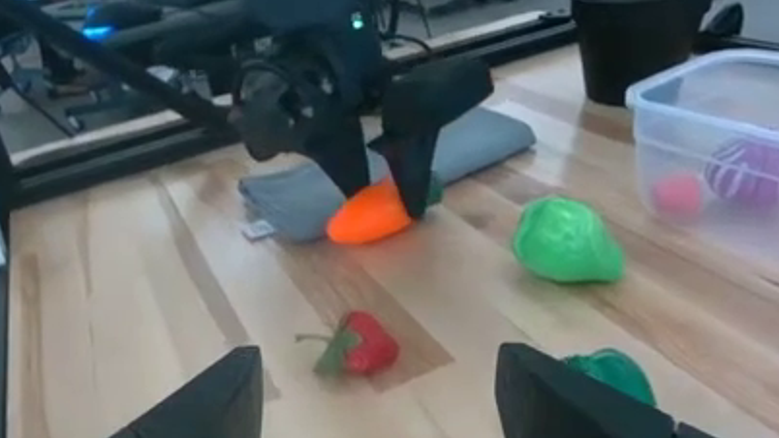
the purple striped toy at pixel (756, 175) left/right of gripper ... right
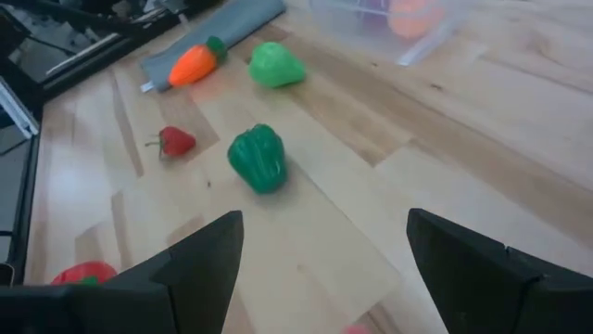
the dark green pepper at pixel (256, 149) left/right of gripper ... left
